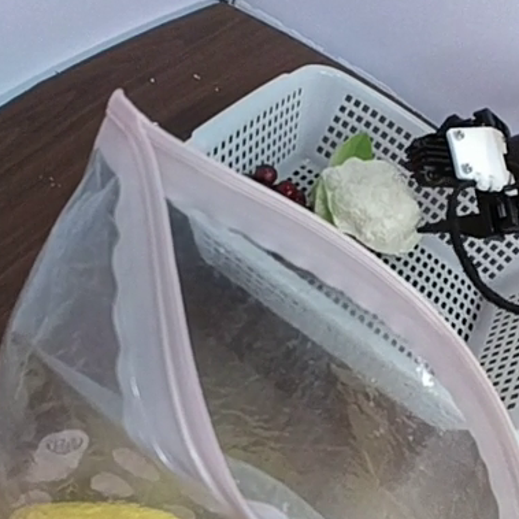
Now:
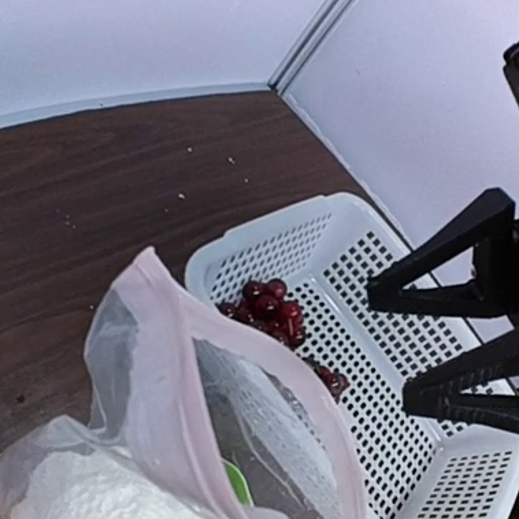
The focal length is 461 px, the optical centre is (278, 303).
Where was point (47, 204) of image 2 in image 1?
[29, 175]
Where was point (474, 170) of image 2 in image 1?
[444, 12]
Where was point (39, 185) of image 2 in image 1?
[17, 162]
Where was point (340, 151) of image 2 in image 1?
[308, 36]
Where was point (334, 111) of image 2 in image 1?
[289, 1]
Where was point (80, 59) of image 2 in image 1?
[18, 38]
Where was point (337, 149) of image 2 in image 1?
[305, 36]
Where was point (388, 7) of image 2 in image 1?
out of view
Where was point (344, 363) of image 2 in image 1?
hidden
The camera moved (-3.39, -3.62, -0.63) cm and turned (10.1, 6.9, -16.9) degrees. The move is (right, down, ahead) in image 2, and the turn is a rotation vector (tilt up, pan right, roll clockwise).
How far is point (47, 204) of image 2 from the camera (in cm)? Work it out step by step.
Same point in image 1: (29, 175)
Lens distortion: too large to triangulate
Estimated depth ≈ 40.1 cm
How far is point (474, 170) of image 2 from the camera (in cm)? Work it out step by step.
Same point in image 1: (444, 12)
Lens distortion: too large to triangulate
Estimated depth ≈ 64.7 cm
